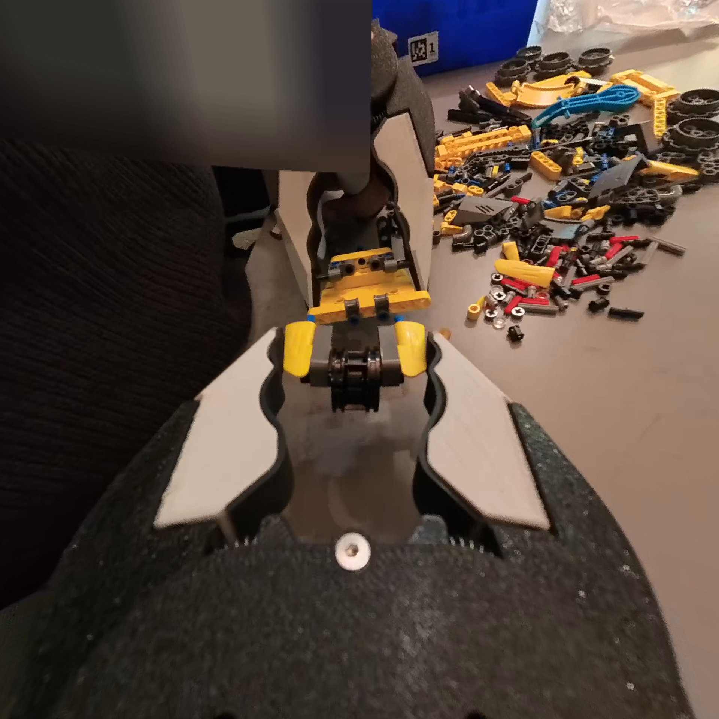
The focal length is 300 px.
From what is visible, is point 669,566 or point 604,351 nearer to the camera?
point 669,566

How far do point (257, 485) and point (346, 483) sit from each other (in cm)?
11.0

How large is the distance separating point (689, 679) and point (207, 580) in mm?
172

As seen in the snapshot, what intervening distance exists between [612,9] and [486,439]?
58.0cm

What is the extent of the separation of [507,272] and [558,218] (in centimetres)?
7.2

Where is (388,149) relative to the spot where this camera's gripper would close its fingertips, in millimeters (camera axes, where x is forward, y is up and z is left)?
(21, 107, -16)

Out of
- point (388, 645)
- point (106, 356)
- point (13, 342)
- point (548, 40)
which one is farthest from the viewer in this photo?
point (548, 40)

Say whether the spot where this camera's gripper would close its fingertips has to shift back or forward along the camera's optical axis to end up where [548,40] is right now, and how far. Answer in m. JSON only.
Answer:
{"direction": "forward", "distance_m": 0.271}

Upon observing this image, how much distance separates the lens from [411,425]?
17.7 cm

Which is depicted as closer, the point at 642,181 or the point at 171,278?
the point at 171,278

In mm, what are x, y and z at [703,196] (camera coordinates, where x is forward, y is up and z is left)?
(222, 120, -253)

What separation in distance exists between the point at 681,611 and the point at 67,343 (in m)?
0.277

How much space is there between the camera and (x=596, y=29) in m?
0.371

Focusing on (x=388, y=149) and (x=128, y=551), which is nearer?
(x=128, y=551)

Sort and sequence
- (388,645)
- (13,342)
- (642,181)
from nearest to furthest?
(388,645)
(13,342)
(642,181)

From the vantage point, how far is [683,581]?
0.120 metres

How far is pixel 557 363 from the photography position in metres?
0.179

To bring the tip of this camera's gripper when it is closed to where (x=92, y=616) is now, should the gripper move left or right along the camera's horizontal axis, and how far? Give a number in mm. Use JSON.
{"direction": "left", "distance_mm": 42}

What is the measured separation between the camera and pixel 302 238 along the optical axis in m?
0.179

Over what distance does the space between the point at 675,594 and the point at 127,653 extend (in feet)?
0.597

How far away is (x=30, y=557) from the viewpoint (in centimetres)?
13.7

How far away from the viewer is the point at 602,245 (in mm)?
210

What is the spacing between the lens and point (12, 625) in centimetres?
20.2

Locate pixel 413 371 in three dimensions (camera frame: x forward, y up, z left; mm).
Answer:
(125, -5, -22)

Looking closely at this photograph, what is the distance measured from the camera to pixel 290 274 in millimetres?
274

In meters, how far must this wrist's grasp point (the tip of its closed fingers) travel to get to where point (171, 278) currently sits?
0.126

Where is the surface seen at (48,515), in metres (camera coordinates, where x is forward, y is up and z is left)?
(0.135, -0.070, 0.139)
